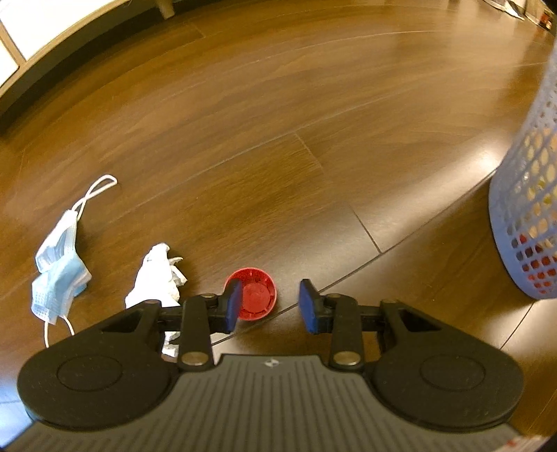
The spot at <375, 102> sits 251mm from the camera.
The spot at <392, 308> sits 85mm from the camera.
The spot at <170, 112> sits 271mm from the camera.
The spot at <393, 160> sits 217mm from the camera.
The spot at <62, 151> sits 279mm from the camera.
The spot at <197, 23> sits 393mm from the camera.
